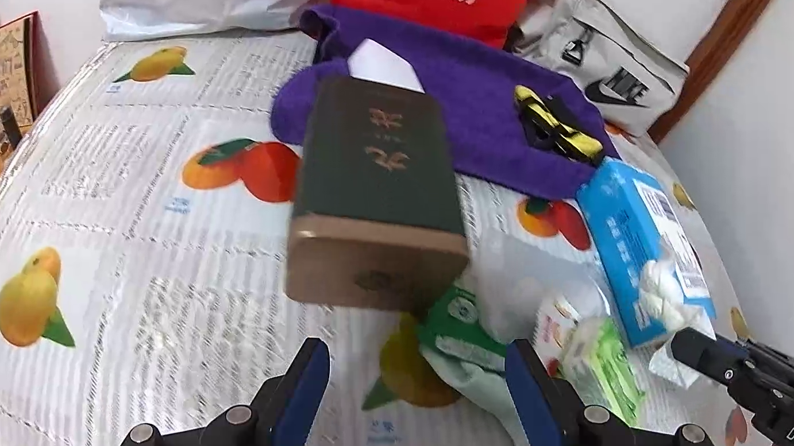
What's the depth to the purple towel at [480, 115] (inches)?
13.0 inches

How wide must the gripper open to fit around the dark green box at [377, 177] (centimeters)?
7.4 centimeters

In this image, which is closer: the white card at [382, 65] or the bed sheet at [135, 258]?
The bed sheet

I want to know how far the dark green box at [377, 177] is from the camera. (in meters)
0.154 meters

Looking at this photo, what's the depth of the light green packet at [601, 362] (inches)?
6.2 inches

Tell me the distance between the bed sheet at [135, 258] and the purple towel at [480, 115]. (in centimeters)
31.7 centimeters

